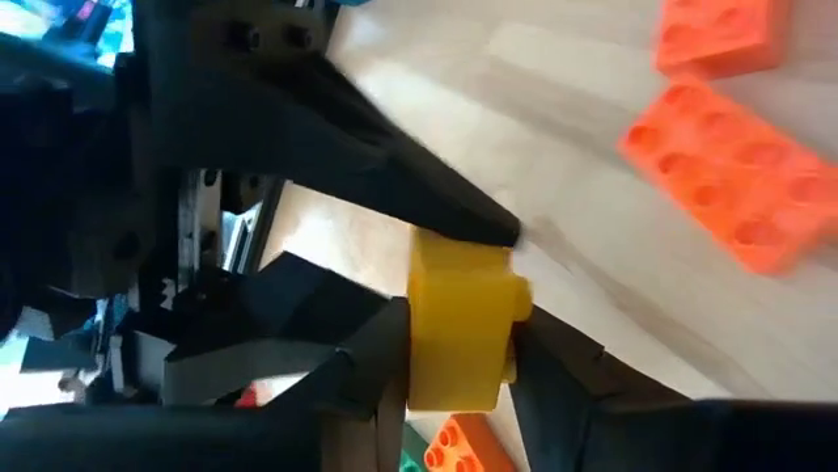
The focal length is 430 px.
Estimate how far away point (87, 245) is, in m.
0.096
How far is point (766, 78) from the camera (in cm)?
13.7
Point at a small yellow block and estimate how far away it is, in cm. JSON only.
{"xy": [469, 296], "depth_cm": 8.4}
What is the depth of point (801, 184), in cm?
11.0
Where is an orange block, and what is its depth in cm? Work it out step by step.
Location: (752, 184)
Edge pixels: (659, 100), (815, 239)
Size in the image = sqrt((815 - 659)^2 + (239 - 100)^2) = 209 px
Physical size ≈ 6.3 cm
Distance = focal length * physical size / size in the image = 430 * 6.3 / 209 = 13.0 cm
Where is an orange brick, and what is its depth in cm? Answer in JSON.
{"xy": [723, 34], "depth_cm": 13.1}
